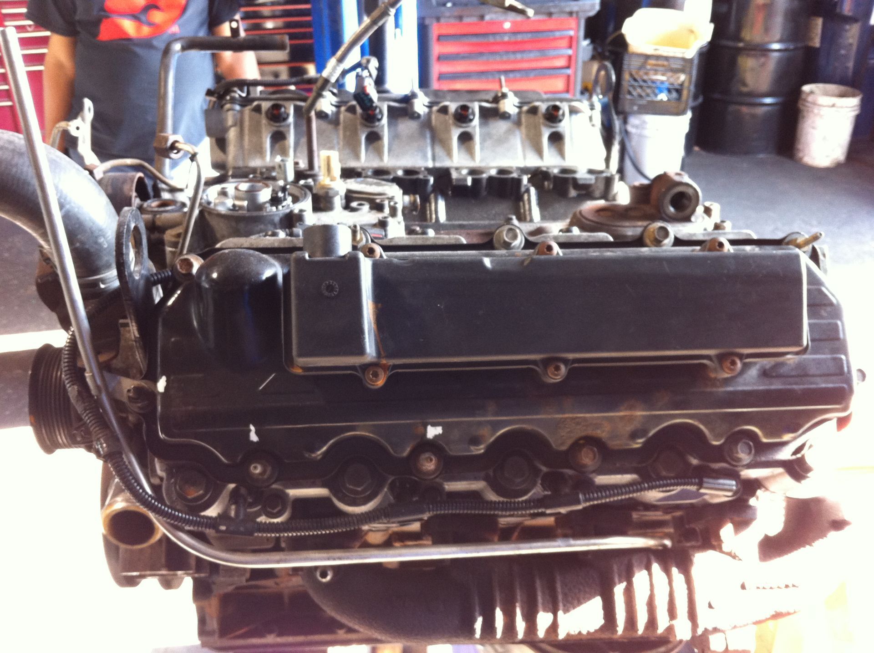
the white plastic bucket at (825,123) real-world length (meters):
0.3
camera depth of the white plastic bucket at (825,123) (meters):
4.6
